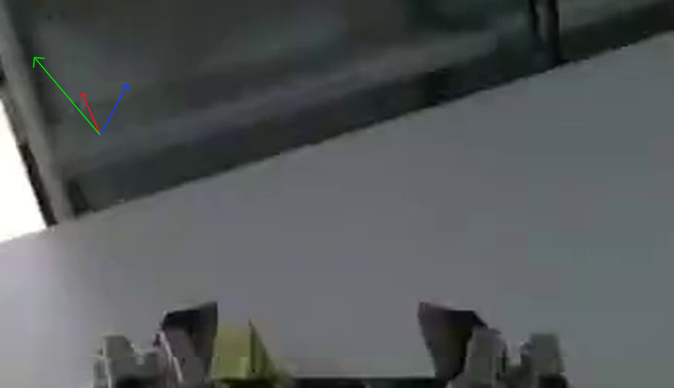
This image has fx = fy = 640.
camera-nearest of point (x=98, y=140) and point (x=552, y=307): point (x=552, y=307)
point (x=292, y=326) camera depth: 360 millimetres
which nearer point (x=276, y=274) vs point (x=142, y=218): point (x=276, y=274)
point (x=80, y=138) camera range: 1166 millimetres
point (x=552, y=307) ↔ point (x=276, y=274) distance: 170 millimetres
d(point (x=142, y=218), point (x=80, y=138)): 691 millimetres
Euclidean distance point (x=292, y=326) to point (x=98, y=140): 903 millimetres
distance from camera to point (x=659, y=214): 402 millimetres
